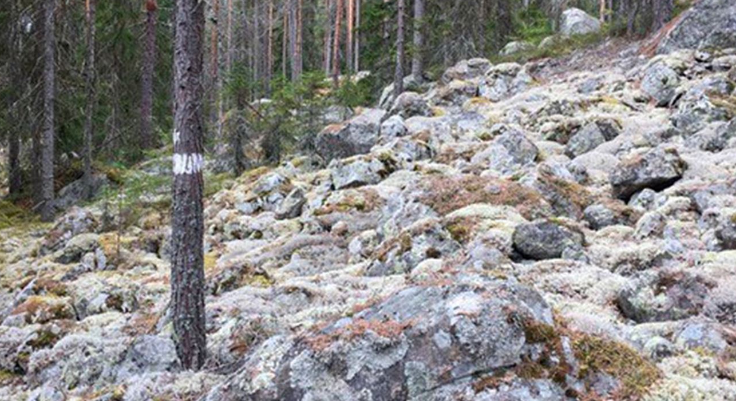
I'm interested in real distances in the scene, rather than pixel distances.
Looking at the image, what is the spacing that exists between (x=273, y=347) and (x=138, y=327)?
4323 mm

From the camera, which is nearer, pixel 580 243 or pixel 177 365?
pixel 177 365

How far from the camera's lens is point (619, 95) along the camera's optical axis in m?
17.1

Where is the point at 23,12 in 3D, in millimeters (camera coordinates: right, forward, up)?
(-11291, 18875, 6144)

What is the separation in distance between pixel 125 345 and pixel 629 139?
11.8 meters

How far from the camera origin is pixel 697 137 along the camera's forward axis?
41.3 ft

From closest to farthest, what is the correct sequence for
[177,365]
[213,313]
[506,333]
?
1. [506,333]
2. [177,365]
3. [213,313]

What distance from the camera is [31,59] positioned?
19991 millimetres

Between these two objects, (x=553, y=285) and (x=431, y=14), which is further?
(x=431, y=14)

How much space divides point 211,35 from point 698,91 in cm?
2517

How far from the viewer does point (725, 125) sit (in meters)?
12.5

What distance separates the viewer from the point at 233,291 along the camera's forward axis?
869cm

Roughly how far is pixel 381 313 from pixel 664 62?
15.8m

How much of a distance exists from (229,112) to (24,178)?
9.95 meters

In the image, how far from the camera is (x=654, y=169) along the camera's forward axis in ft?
35.2

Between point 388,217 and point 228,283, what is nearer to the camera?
point 228,283

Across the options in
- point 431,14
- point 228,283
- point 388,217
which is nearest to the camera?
point 228,283

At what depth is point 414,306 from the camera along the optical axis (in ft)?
14.1

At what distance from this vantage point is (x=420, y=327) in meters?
4.00

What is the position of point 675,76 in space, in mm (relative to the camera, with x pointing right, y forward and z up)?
(8485, 16265, 3414)

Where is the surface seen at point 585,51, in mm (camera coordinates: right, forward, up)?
(8554, 23133, 5883)

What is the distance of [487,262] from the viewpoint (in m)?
7.45

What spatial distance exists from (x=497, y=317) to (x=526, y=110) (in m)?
15.1
